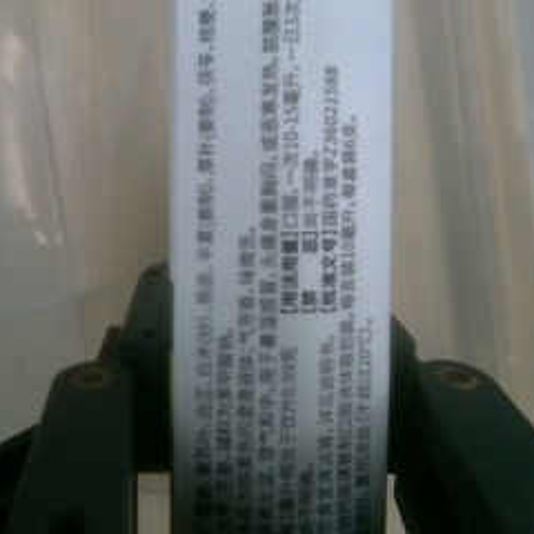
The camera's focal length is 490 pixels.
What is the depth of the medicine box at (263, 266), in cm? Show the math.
Real span ≈ 3.0 cm
Edge pixels: (172, 266), (388, 266)
Span in pixels = 388 - 172 = 216 px
Depth = focal length * real span / span in pixels = 490 * 3.0 / 216 = 6.8 cm
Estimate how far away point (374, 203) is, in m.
0.07
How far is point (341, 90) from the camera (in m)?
0.07
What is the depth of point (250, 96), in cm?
6.5
